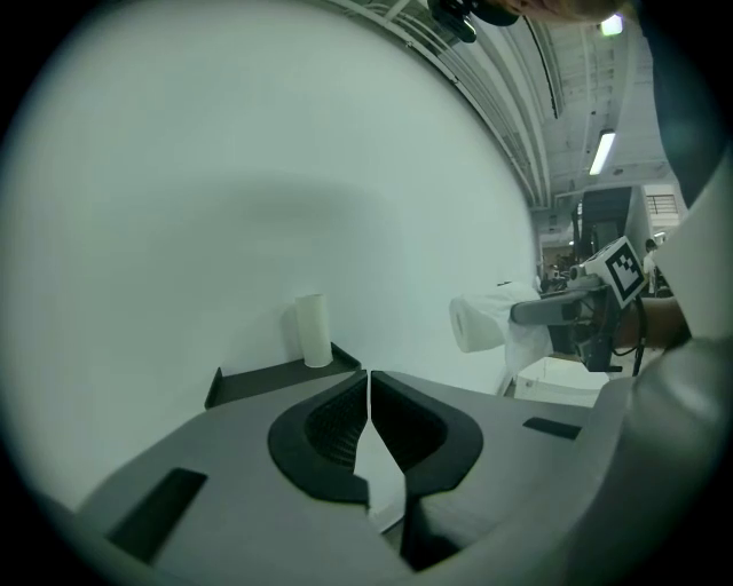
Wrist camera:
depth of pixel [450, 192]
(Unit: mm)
Approx. 573 millimeters

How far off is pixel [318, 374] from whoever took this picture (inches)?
Approx. 8.2 inches

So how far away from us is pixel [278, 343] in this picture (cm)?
Approx. 24.5 centimeters

